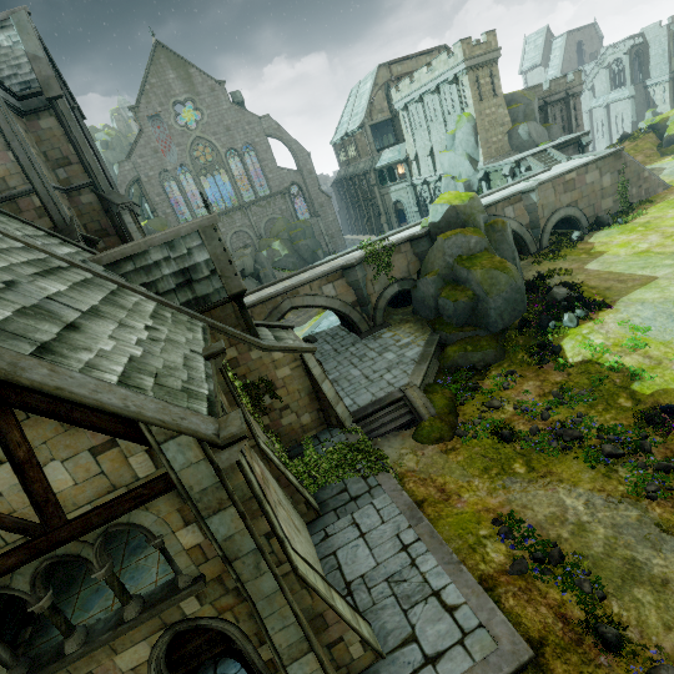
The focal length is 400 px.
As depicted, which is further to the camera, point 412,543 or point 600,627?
point 412,543

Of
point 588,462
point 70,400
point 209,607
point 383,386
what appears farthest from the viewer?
point 383,386

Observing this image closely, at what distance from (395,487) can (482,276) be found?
501 inches

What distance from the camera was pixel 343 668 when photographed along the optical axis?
895 centimetres

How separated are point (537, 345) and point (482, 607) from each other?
1284 centimetres

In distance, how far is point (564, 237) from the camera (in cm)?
2987

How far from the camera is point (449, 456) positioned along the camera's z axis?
51.9 ft

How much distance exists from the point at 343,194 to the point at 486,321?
48.8 metres

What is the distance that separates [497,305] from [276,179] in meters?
41.9

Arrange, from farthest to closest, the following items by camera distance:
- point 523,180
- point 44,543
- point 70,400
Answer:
point 523,180, point 44,543, point 70,400

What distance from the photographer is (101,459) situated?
6.29 m

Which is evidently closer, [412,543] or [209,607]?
[209,607]

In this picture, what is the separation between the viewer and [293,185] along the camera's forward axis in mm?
55184

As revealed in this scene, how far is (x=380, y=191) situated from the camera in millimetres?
53470

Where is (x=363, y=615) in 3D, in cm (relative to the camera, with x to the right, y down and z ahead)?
(67, 702, 1023)

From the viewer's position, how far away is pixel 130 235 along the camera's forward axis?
20601 mm

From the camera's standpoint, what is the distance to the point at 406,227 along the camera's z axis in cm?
2965

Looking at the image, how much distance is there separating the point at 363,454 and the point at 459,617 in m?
6.64

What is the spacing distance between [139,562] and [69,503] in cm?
337

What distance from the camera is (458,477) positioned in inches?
577

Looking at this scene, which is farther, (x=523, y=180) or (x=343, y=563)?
(x=523, y=180)

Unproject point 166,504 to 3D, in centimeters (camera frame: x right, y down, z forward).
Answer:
(-289, 284, 683)

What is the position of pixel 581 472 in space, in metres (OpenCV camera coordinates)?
(8.01, 4.43, 13.22)
